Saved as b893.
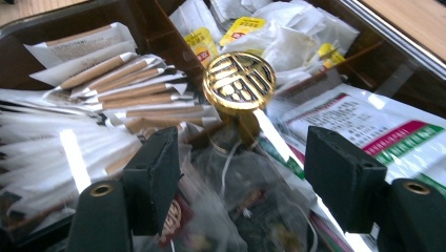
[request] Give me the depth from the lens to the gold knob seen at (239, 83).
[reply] about 10 centimeters
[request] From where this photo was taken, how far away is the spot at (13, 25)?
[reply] about 15 centimeters
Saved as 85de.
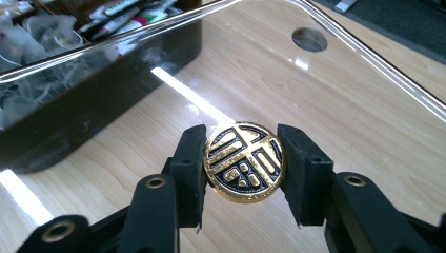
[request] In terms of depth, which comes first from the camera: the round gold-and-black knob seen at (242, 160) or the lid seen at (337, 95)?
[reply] the round gold-and-black knob
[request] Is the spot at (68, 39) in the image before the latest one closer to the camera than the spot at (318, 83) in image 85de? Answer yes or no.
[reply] yes
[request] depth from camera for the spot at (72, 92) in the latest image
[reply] about 17 centimeters
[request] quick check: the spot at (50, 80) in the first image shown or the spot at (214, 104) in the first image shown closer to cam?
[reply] the spot at (214, 104) in the first image shown
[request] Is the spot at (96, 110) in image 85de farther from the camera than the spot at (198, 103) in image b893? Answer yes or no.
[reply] yes
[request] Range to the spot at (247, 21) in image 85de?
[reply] about 32 centimeters
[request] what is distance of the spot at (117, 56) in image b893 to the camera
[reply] about 16 centimeters
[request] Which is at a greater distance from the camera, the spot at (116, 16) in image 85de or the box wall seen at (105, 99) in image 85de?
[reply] the spot at (116, 16) in image 85de
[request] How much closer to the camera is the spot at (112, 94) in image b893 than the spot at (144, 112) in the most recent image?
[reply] 9 centimeters
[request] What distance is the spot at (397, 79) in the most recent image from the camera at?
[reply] about 28 centimeters
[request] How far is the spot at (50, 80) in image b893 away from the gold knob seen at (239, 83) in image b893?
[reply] about 14 centimeters
